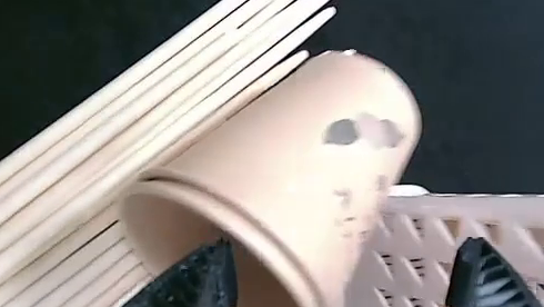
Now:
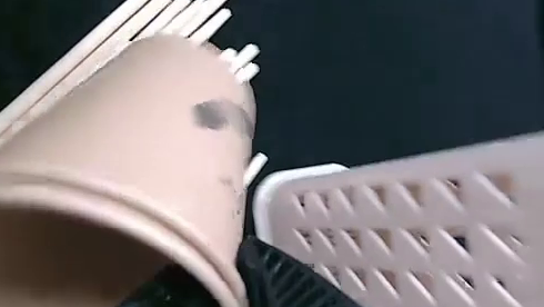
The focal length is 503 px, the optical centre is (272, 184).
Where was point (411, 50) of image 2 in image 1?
[502, 79]
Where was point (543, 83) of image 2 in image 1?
out of view
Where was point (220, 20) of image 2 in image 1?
[323, 18]
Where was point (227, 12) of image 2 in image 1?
[331, 11]
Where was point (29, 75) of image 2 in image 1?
[129, 52]
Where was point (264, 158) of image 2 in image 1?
hidden
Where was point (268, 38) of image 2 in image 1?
[366, 46]
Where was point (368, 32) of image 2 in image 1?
[463, 54]
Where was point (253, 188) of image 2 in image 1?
hidden
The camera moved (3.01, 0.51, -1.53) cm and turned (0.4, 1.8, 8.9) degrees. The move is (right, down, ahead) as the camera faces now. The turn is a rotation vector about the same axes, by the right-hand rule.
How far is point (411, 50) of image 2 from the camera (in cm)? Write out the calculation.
Match in image 1: (502, 79)
Lens distortion: small
Without the rotation = (502, 79) rotated by (-0.4, -1.8, -8.9) degrees = (465, 51)
Parallax in x = 465 − 411 = 54 px
Pixels from centre = 465 − 272 = 193 px
Depth = (focal length × move right − pixels from centre × move ahead) ÷ parallax = (503 × 3.01 − 193 × (-1.53)) ÷ 54 = (1514.03 − (-295.29)) ÷ 54 = 1809.32 ÷ 54 = 33.5 cm
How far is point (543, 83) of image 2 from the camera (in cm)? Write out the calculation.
Match in image 1: out of view, so can't triangulate
Depth by eye ≈ 45.6 cm
